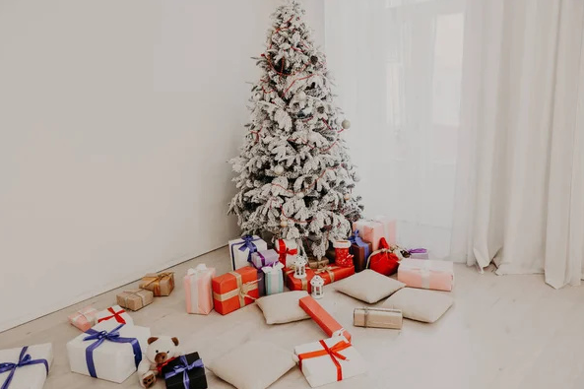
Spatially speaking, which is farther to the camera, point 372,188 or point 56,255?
point 372,188

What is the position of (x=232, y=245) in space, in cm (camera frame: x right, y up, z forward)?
(-39, -34, 298)

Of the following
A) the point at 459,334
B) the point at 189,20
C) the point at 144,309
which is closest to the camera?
the point at 459,334

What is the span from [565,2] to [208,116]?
2441 millimetres

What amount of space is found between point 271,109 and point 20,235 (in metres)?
1.69

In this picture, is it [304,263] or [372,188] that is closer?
[304,263]

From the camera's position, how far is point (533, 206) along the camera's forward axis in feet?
9.55

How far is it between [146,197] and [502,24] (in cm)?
261

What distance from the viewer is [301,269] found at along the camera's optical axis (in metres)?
2.88

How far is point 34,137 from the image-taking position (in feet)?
8.46

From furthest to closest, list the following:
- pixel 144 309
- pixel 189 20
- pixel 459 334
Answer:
pixel 189 20, pixel 144 309, pixel 459 334

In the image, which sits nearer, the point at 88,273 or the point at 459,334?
the point at 459,334

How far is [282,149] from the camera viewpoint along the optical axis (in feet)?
9.76

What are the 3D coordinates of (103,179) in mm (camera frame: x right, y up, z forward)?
(-1220, 96, 2913)

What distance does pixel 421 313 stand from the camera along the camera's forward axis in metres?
2.42

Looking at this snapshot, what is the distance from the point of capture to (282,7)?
9.84ft

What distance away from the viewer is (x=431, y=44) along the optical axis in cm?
314

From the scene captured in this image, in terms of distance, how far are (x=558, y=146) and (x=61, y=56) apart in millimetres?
3013

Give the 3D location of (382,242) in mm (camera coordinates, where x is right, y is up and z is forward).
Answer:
(637, -339, 3159)

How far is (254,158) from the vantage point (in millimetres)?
3115

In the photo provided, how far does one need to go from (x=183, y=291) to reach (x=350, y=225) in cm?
124

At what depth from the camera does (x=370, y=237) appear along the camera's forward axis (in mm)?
3175

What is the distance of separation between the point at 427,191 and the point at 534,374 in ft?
5.46
